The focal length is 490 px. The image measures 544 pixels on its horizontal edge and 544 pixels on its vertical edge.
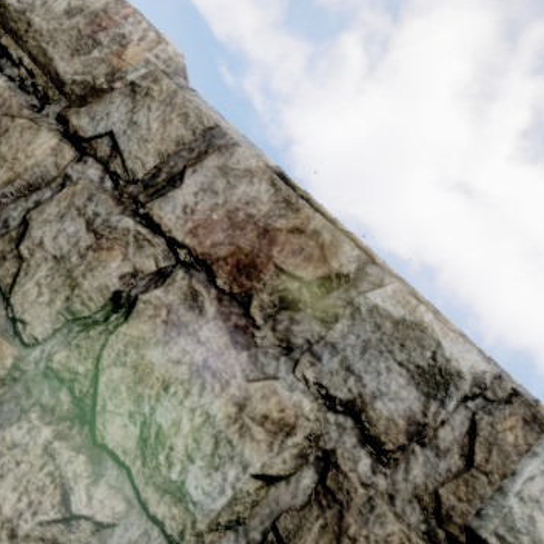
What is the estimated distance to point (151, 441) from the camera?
1003 millimetres

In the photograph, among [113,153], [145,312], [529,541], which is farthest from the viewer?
[113,153]

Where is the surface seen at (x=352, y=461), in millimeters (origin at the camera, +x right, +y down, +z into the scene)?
(164, 389, 972)

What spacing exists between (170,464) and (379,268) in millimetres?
652

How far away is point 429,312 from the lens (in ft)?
3.71

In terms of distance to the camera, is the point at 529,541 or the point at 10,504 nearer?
the point at 529,541

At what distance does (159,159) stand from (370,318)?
0.72 meters

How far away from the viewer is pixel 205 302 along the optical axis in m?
1.16

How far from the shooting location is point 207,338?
1115 mm

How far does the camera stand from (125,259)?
1.23 m

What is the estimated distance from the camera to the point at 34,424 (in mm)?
1028

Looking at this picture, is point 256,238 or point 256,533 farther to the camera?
point 256,238

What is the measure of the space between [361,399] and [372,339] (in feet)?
0.47

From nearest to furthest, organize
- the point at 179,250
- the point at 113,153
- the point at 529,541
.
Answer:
the point at 529,541 < the point at 179,250 < the point at 113,153

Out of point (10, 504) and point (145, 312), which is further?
point (145, 312)

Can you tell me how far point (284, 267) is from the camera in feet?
3.94

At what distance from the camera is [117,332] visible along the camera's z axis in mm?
1130

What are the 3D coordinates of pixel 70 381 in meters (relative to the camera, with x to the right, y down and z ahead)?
(-0.45, 0.25, 1.07)

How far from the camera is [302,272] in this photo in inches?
47.0

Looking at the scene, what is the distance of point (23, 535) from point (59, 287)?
55 cm

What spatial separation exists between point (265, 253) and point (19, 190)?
69 cm

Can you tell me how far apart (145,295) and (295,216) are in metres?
0.42

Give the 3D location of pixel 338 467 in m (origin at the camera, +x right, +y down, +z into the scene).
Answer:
(0.14, 0.40, 0.97)
